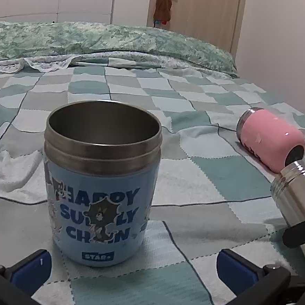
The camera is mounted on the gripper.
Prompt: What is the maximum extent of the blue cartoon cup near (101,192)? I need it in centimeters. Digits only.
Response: 13.0

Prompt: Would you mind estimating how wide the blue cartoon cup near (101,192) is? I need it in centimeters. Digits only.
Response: 7.4

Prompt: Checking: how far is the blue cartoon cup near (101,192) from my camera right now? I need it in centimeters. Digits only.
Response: 15.4

